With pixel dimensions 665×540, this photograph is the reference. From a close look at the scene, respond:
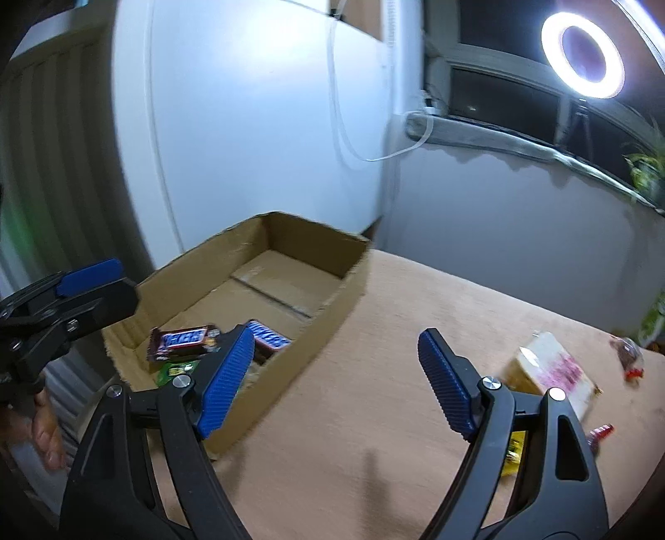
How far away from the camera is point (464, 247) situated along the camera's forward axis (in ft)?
2.26

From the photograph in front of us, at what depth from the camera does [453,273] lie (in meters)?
0.74

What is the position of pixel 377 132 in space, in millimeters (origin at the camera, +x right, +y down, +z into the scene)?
(113, -334, 590)

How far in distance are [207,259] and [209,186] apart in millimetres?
86

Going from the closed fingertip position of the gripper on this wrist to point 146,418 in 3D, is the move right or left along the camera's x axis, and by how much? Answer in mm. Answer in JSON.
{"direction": "left", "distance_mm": 60}

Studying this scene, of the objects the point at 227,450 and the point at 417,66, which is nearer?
the point at 227,450

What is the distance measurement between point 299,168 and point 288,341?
0.28 meters

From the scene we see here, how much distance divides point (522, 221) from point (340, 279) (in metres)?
0.57

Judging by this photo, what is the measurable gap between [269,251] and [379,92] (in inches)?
19.07

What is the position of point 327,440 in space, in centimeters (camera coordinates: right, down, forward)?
(-0.4, 13.5, 16.1)

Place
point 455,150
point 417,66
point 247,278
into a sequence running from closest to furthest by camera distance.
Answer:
point 247,278, point 455,150, point 417,66

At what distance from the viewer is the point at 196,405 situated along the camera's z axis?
6.3 cm

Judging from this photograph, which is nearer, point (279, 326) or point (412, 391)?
point (412, 391)

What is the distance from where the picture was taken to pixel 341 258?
0.30 m

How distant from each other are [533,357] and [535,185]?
21.65 inches

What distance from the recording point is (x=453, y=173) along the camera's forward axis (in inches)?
24.13

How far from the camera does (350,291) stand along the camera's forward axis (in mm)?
241

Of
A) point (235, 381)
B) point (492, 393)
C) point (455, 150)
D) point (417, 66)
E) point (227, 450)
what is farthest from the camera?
point (417, 66)

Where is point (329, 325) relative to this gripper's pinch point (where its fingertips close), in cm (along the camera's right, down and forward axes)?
(-0.5, 1.9, 9.5)

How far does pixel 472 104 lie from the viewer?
1.03 m

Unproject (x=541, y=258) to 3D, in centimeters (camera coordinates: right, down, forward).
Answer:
(59.4, -1.3, 55.5)

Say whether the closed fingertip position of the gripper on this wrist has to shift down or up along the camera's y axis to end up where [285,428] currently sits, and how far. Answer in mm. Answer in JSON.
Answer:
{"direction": "down", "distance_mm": 93}

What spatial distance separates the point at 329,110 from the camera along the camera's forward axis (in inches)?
15.83

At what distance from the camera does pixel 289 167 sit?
1.226ft

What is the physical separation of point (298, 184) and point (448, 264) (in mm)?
551

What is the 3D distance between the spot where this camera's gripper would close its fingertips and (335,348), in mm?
117

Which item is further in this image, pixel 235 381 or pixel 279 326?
pixel 279 326
